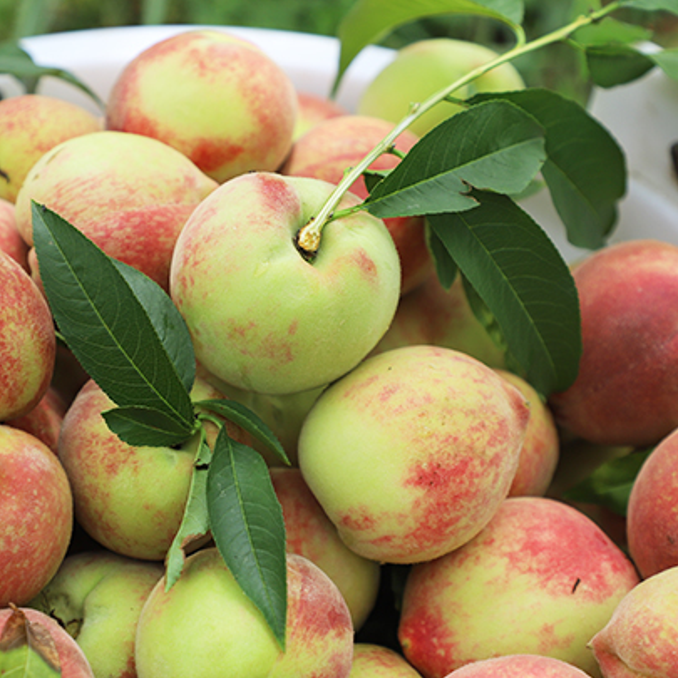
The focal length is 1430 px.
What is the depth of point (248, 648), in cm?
36.6
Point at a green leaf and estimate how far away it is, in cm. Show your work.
Position in the image: (111, 323)
Opposite edges: (32, 208), (190, 434)
Span in pixels = sqrt((190 - 32)^2 + (434 - 208)^2) = 276 px
True span ≈ 7.2 cm
Distance from the camera = focal length * true span / span in pixels = 1430 * 7.2 / 276 = 37.3 cm
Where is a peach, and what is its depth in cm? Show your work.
Position in the image: (514, 591)
Opposite edges: (399, 633), (621, 553)
Span in pixels = sqrt((621 - 399)^2 + (633 - 553)^2) = 236 px
True span ≈ 6.9 cm
Distance from the camera = focal length * true span / span in pixels = 1430 * 6.9 / 236 = 41.8 cm
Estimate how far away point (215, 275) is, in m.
0.387
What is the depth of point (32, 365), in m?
0.393
